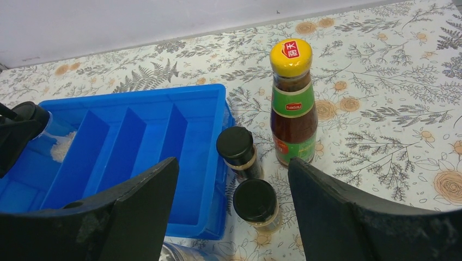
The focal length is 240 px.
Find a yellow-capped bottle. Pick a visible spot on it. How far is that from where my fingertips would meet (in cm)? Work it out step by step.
Where the fingertips would meet: at (232, 162), depth ≈ 14.9 cm
Yellow-capped bottle: at (294, 114), depth ≈ 22.4 cm
Ahead = object depth − fingertip depth = 22.4 − 14.9 = 7.5 cm
Right of the fingertips ≈ 5.9 cm
Down from the fingertips ≈ -3.6 cm
Total distance = √(ahead² + right² + down²) = √(7.5² + 5.9² + (-3.6)²) = 10.2 cm
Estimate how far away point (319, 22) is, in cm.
47.0
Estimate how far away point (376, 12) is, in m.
0.448
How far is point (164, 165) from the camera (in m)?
0.125
